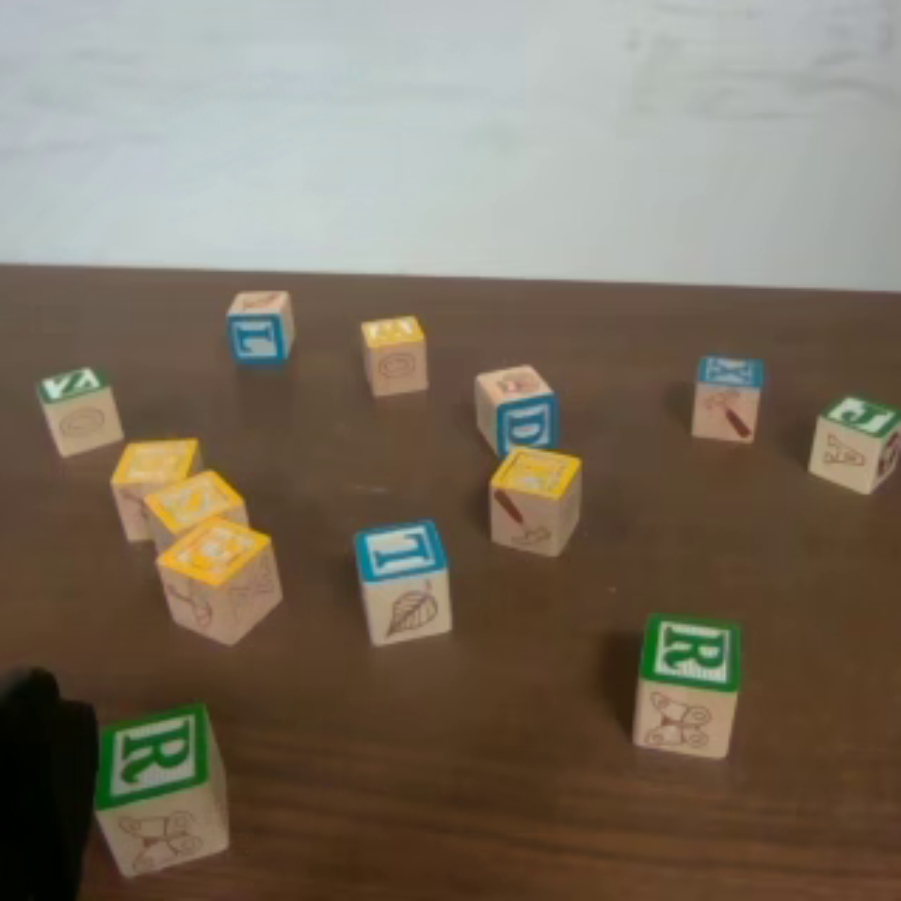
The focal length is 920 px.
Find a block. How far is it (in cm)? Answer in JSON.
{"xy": [684, 713], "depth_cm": 28.4}
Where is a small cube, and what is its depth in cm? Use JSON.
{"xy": [860, 425], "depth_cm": 41.3}
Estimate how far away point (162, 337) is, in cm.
56.0
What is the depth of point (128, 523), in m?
0.39
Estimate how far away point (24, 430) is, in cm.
46.7
